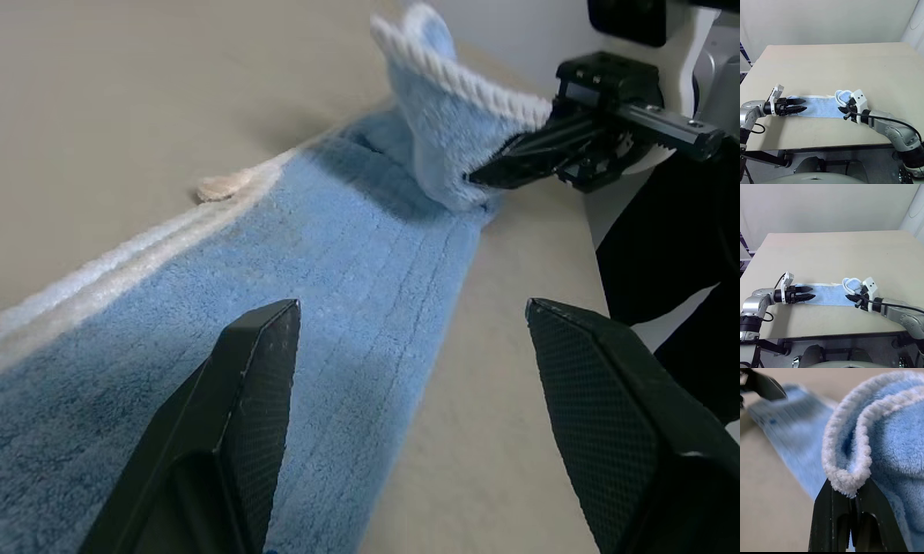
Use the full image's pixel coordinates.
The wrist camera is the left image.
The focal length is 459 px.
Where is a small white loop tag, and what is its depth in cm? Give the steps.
Pixel: (228, 185)
Opposite edges: (195, 193), (250, 180)
Size in pixels = √((250 - 195)² + (193 - 180)²) = 57 px
Physical size ≈ 2.4 cm
Distance from the camera = focal length × physical size / size in pixels = 459 × 2.4 / 57 = 19.3 cm
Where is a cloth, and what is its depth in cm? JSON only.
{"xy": [330, 306], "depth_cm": 17.0}
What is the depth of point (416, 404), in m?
0.164
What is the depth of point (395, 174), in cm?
25.1
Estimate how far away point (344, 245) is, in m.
0.200
